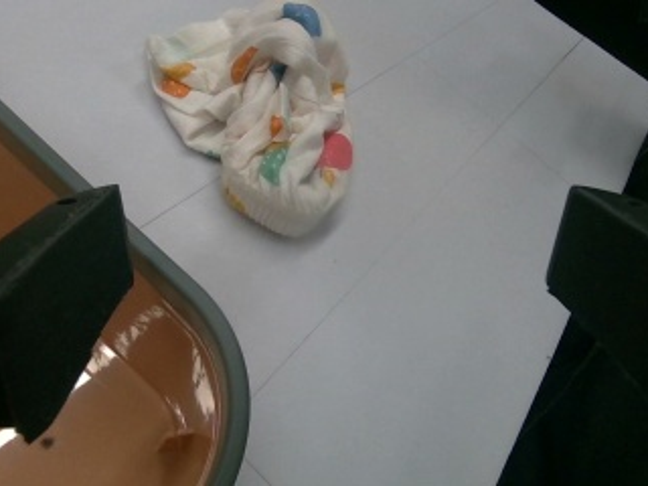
- Distance of the tray at <187, 304> from the lens in metres? Format: JSON
- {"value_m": 0.106}
- Point <406, 456> — depth in metres? Format: JSON
- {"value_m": 0.194}
- How far does the camera sit from point <347, 379> in metres? Format: JSON
- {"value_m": 0.203}
- Depth-wise, point <73, 100> or point <624, 75>: which comes first? Format: JSON
- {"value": "point <73, 100>"}
- Depth reading at point <296, 237> in metres? Format: JSON
- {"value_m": 0.232}
- how far is the tray at <187, 304> from point <347, 379> in real life
Measure in metres. Format: JSON
- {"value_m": 0.117}
- Now find how far point <406, 456> is from point <280, 49>. Measure in metres. Format: JSON
- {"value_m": 0.205}
- What distance is point <150, 126> from the camera at in metres? Format: JSON
- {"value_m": 0.238}
